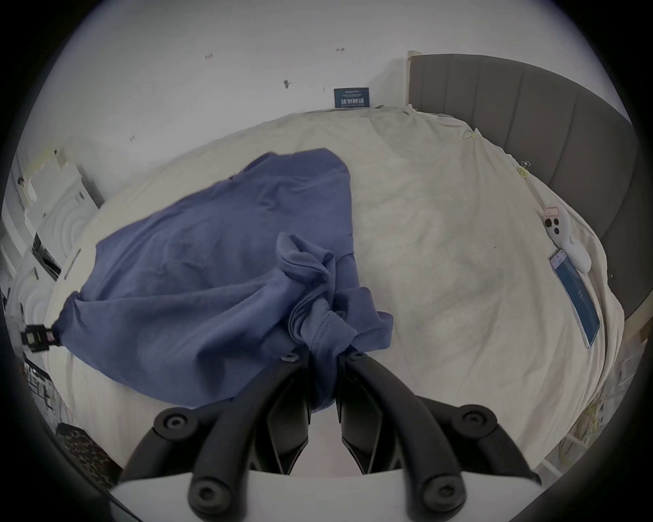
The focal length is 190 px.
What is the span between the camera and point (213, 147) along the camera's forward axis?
0.57 meters

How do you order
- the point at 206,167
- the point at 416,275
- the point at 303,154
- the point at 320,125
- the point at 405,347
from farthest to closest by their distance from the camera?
the point at 320,125, the point at 206,167, the point at 303,154, the point at 416,275, the point at 405,347

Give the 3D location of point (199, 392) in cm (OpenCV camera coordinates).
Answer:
(-11.7, 12.0, 12.5)

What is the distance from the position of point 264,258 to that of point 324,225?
0.249 ft

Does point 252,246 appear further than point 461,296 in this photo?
Yes

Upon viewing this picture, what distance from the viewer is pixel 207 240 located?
225 millimetres

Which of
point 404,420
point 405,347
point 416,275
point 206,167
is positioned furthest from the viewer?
point 206,167

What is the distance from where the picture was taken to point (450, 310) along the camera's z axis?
14.7 centimetres

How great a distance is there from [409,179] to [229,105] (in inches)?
38.98

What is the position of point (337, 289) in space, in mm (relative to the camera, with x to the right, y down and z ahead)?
(9, 23, 159)

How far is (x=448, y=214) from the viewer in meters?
0.21

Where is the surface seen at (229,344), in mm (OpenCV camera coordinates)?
(-82, 70, 140)

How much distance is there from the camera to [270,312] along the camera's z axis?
0.14 meters

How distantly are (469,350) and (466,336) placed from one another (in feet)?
0.04

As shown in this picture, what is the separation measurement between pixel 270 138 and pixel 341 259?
19.35 inches

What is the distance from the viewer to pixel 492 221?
194 millimetres

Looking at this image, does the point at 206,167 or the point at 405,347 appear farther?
the point at 206,167

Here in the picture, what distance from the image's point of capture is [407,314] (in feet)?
0.50

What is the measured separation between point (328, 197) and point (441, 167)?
21.2 centimetres

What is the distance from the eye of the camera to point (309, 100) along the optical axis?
73.7 cm

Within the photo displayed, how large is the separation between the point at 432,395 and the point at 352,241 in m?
0.16

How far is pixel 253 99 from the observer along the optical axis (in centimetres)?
68.0

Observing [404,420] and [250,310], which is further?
[250,310]
